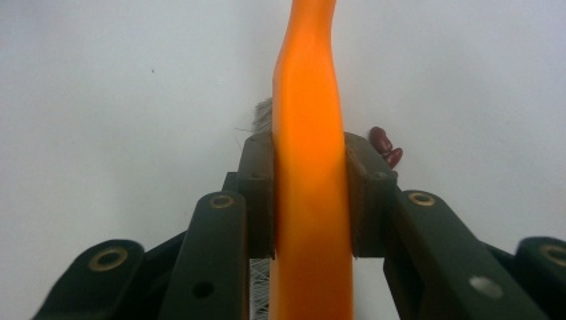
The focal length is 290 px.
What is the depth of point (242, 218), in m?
0.068
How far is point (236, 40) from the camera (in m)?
0.182
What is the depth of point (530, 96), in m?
0.158
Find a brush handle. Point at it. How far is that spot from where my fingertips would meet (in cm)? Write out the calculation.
Where the fingertips would meet: at (305, 182), depth ≈ 11.2 cm
Brush handle: at (311, 295), depth ≈ 8.1 cm
Ahead = object depth − fingertip depth = 8.1 − 11.2 = -3.1 cm
Right of the fingertips ≈ -0.1 cm
Down from the fingertips ≈ 3.0 cm
Total distance = √(ahead² + right² + down²) = √((-3.1)² + (-0.1)² + 3.0²) = 4.3 cm
